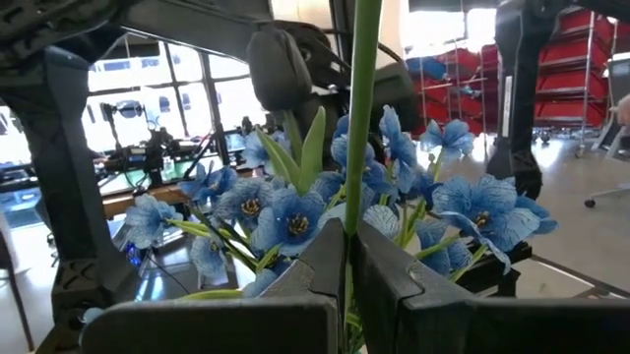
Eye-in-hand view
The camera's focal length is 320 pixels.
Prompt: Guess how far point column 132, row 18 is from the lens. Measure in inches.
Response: The camera is 11.7 inches from point column 132, row 18.

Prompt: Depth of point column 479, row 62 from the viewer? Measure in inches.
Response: Approximately 144.4 inches.

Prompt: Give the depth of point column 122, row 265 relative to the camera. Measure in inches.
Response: About 14.4 inches from the camera.

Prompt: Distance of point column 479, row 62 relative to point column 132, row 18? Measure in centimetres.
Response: Around 412.6 centimetres.

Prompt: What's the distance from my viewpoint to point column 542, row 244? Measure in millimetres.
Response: Depth: 2002 millimetres.

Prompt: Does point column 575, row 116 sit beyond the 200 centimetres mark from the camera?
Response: Yes.

